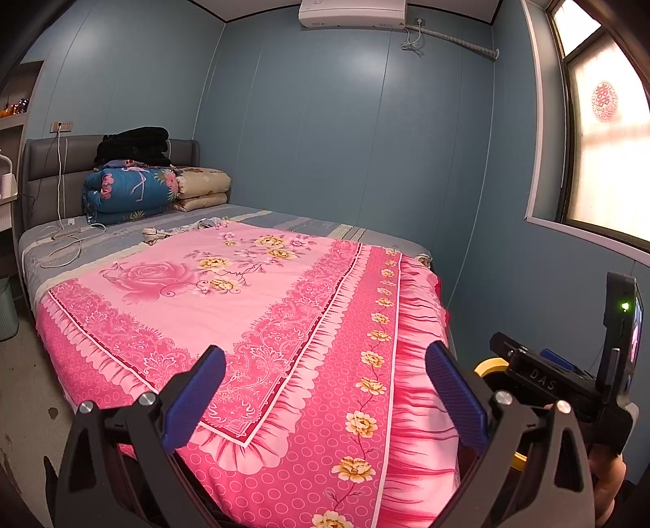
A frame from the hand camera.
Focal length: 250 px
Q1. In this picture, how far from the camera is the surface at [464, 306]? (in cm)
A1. 145.6 centimeters

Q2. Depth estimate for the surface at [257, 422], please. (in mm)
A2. 298 millimeters

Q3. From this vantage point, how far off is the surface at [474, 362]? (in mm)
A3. 1036 millimeters

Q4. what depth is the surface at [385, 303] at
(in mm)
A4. 723 millimeters

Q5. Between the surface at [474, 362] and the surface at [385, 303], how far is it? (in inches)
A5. 29.0 inches

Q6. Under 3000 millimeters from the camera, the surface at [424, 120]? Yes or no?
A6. Yes

